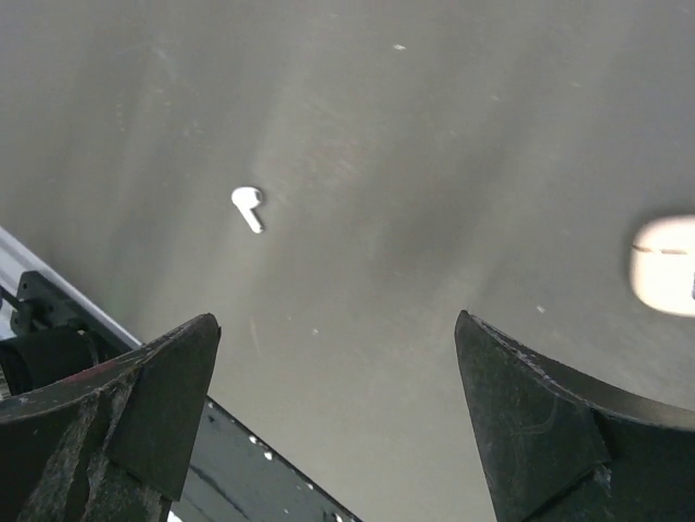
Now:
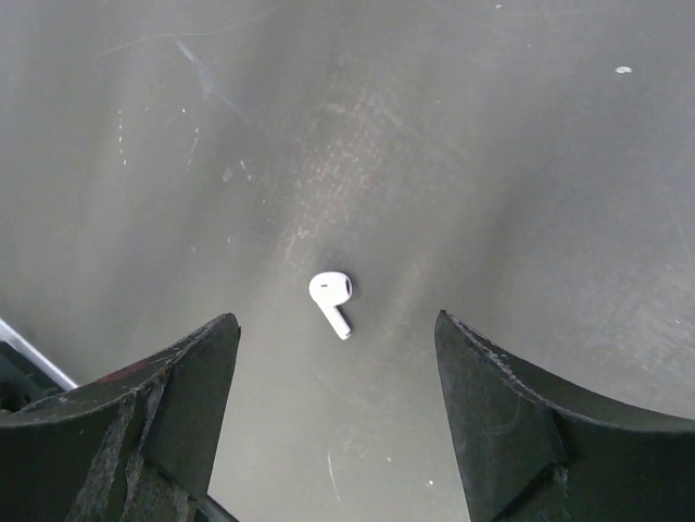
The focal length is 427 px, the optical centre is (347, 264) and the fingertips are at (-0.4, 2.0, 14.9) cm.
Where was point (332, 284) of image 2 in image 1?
[246, 193]
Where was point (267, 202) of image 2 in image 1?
[209, 147]
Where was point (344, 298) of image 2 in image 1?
[256, 203]
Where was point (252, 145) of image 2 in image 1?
[202, 110]
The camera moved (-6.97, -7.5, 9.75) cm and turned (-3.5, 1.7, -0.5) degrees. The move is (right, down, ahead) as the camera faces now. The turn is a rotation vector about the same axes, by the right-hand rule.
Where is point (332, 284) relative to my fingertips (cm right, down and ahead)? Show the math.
Same point in image 1: (246, 193)
Lens distortion: small
Corrected for the turn = (246, 193) rotated by (3.5, -1.7, 0.5) degrees = (232, 164)
Disparity in y = 164 - 284 = -120 px
Pixels from centre = 164 - 264 = -100 px
Depth = (focal length * move down - pixels from centre * move ahead) / disparity = (427 * (-7.5) - (-100) * 9.75) / (-120) = (-3202.5 - (-975)) / (-120) = -2227.5 / (-120) = 18.6 cm
Right of the camera = (x - centre x) * depth / focal length = (332 - 347) * 18.6 / 427 = -0.7 cm
Down from the camera = (y - centre y) * depth / focal length = (284 - 264) * 18.6 / 427 = 0.9 cm
Offset = (right, down, depth) - fingertips = (-0.7, 0.9, 18.6) - (-0.4, 2.0, 14.9) = (-0.3, -1.1, 3.7) cm
Between the fingers? no
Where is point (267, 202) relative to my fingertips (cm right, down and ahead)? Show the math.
Same point in image 1: (209, 147)
Lens distortion: small
Corrected for the turn = (209, 147) rotated by (3.5, -1.7, 0.5) degrees = (193, 116)
Disparity in y = 116 - 202 = -86 px
Pixels from centre = 116 - 264 = -148 px
Depth = (focal length * move down - pixels from centre * move ahead) / disparity = (427 * (-7.5) - (-148) * 9.75) / (-86) = (-3202.5 - (-1443)) / (-86) = -1759.5 / (-86) = 20.5 cm
Right of the camera = (x - centre x) * depth / focal length = (267 - 347) * 20.5 / 427 = -3.8 cm
Down from the camera = (y - centre y) * depth / focal length = (202 - 264) * 20.5 / 427 = -3.0 cm
Offset = (right, down, depth) - fingertips = (-3.8, -3.0, 20.5) - (-0.4, 2.0, 14.9) = (-3.4, -5.0, 5.6) cm
Between the fingers? no
